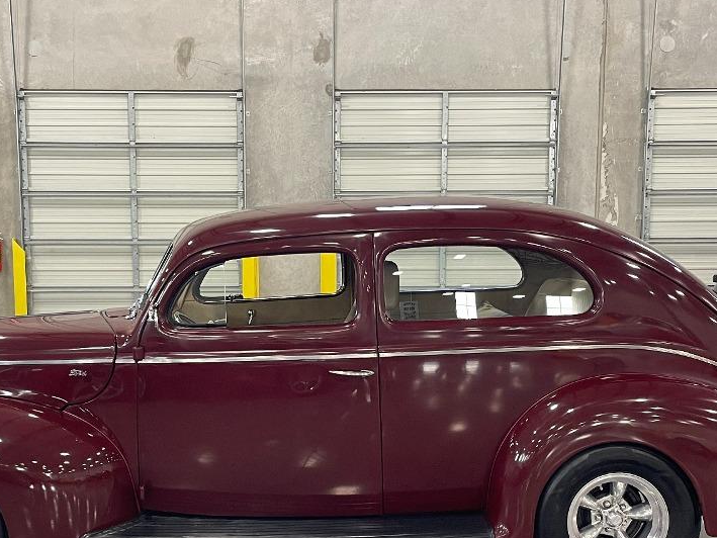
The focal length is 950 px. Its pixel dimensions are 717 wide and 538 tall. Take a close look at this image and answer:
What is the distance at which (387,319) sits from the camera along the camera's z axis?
400 cm

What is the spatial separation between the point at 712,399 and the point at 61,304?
393 inches

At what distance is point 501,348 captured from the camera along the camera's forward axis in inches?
156

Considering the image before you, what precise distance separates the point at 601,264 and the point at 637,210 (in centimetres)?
870

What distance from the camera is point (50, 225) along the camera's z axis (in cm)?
1205

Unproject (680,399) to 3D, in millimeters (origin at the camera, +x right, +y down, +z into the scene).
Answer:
(1273, 523, 3831)

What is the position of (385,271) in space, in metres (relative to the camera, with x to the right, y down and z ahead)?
(0.11, 0.01, 4.07)

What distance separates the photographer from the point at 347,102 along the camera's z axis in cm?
1211

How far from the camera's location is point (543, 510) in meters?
3.79

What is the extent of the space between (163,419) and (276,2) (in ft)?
29.4

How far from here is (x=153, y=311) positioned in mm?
3995

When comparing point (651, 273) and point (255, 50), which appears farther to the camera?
point (255, 50)

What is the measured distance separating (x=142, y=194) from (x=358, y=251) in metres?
8.57

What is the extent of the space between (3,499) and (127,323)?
3.14 ft

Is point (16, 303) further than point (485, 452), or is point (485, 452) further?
point (16, 303)

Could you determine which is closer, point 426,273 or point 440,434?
point 440,434

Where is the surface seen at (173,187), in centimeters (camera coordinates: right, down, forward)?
(-237, -104, 1216)

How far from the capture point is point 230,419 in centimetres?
393

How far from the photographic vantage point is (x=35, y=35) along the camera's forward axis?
11.9 meters

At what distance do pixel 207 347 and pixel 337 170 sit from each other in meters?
8.32

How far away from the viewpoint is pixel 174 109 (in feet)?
39.5
